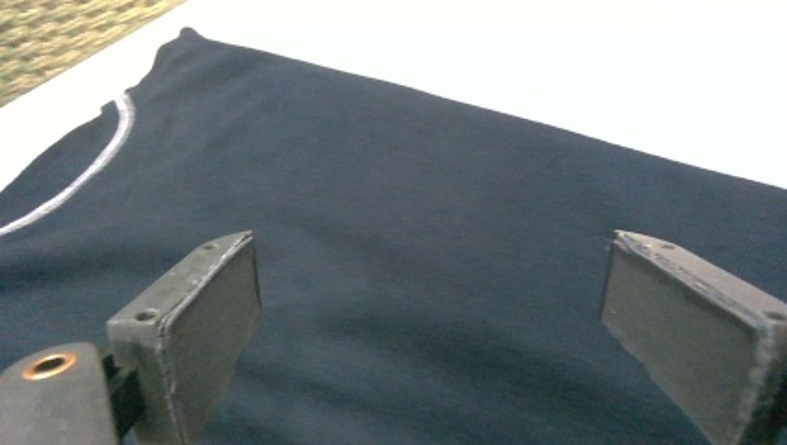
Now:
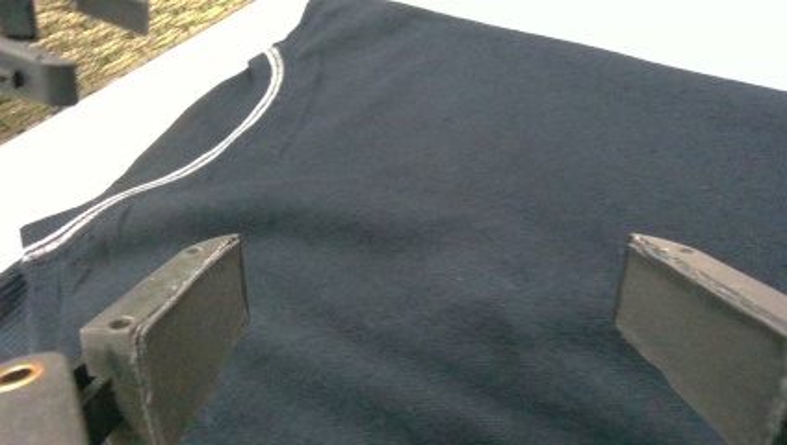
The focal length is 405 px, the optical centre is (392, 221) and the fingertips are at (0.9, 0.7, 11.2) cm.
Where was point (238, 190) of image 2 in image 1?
[77, 234]
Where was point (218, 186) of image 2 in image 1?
[58, 232]
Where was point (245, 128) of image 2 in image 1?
[92, 174]
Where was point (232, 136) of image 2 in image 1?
[80, 182]
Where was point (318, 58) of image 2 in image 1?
[166, 102]
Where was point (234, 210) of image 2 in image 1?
[71, 253]
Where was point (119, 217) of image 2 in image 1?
out of view
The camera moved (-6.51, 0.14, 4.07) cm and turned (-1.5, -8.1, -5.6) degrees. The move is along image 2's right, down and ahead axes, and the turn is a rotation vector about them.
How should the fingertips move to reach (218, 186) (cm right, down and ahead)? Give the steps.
In image 1: (58, 232)
Lens distortion: small
Corrected for the turn = (58, 232) rotated by (1.5, 8.1, 5.6) degrees = (145, 194)
Shift in x = 145 - 218 = -73 px
Pixels from centre = 145 - 392 = -247 px
Depth = (focal length * move right - pixels from centre * move ahead) / shift = (405 * (-6.51) - (-247) * 4.07) / (-73) = (-2636.55 - (-1005.29)) / (-73) = -1631.26 / (-73) = 22.3 cm
Right of the camera = (x - centre x) * depth / focal length = (218 - 392) * 22.3 / 405 = -9.6 cm
Down from the camera = (y - centre y) * depth / focal length = (186 - 221) * 22.3 / 405 = -1.9 cm
From the fingertips = (right, down, depth) - fingertips = (-9.6, -1.9, 22.3) - (0.9, 0.7, 11.2) = (-10.5, -2.6, 11.1) cm
Is that point where the fingertips would close? no
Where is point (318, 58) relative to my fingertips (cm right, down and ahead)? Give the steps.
In image 1: (166, 102)
Lens distortion: small
Corrected for the turn = (166, 102) rotated by (1.5, 8.1, 5.6) degrees = (247, 81)
Shift in x = 247 - 318 = -71 px
Pixels from centre = 247 - 392 = -145 px
Depth = (focal length * move right - pixels from centre * move ahead) / shift = (405 * (-6.51) - (-145) * 4.07) / (-71) = (-2636.55 - (-590.15)) / (-71) = -2046.4 / (-71) = 28.8 cm
Right of the camera: about -5.3 cm
Down from the camera: about -11.8 cm
From the fingertips = (right, down, depth) - fingertips = (-5.3, -11.8, 28.8) - (0.9, 0.7, 11.2) = (-6.2, -12.5, 17.6) cm
Is that point where the fingertips would close? no
